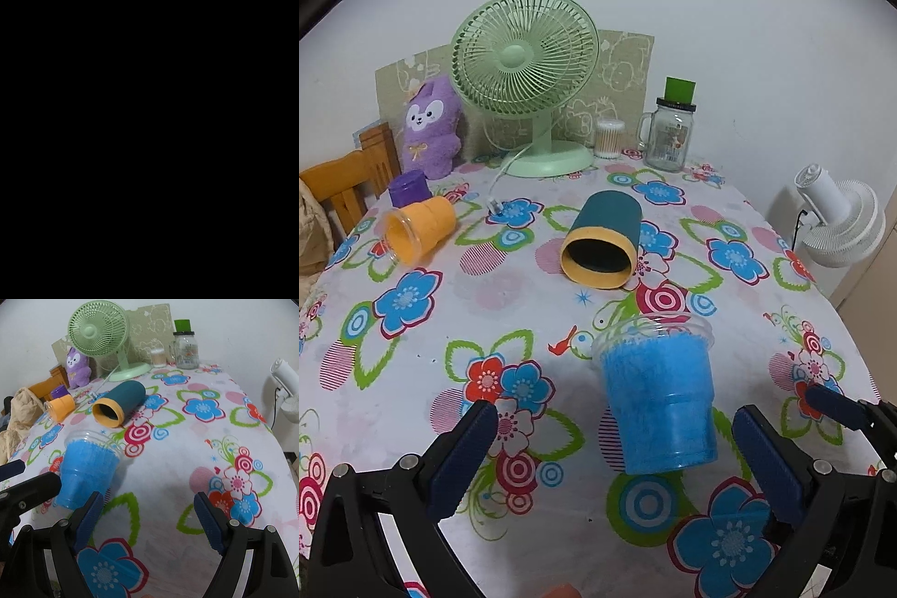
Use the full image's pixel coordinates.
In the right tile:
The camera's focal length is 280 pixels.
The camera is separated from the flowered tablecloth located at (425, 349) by 21 centimeters.
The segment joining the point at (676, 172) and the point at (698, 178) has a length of 4 centimeters.
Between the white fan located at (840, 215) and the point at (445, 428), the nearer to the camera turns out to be the point at (445, 428).
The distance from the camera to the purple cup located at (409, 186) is 27 centimeters.
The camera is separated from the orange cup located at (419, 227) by 25 centimeters.
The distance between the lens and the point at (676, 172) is 48 centimeters.
